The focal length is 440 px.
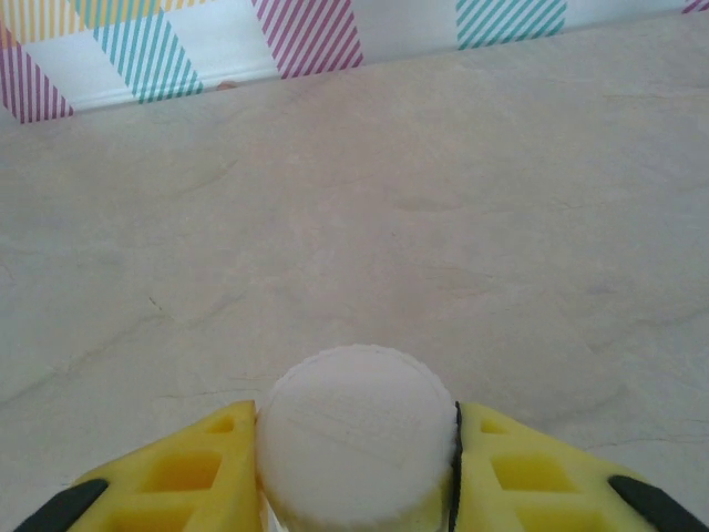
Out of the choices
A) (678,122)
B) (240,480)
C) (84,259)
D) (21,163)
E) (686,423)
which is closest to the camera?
(240,480)

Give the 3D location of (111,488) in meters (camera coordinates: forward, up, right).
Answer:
(0.062, -0.032, -0.034)

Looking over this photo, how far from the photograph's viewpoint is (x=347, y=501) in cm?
7.3

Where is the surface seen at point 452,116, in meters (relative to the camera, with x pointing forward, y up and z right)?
(0.335, 0.116, 0.080)

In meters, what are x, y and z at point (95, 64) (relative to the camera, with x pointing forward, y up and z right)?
(0.456, 0.214, -0.268)

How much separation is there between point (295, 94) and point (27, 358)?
0.30 m

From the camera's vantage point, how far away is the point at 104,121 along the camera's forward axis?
1.554ft

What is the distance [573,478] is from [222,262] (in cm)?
27.2

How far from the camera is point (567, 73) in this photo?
331mm

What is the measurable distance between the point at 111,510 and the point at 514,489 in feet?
0.20

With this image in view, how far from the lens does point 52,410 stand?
0.27 metres

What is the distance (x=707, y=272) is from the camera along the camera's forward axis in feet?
0.71

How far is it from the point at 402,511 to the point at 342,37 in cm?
41.5

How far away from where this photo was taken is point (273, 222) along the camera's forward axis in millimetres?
315

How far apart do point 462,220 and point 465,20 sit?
212 millimetres

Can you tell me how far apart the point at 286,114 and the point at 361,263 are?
19.2cm

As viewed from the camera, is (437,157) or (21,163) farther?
(21,163)

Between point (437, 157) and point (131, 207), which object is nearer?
point (437, 157)

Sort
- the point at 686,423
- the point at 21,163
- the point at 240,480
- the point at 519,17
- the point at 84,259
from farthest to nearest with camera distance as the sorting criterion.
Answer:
the point at 21,163
the point at 519,17
the point at 84,259
the point at 686,423
the point at 240,480

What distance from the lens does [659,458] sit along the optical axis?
6.98 inches

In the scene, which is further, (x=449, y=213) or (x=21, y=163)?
(x=21, y=163)

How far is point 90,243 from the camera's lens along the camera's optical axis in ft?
1.16

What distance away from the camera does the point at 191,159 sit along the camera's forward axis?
0.39m
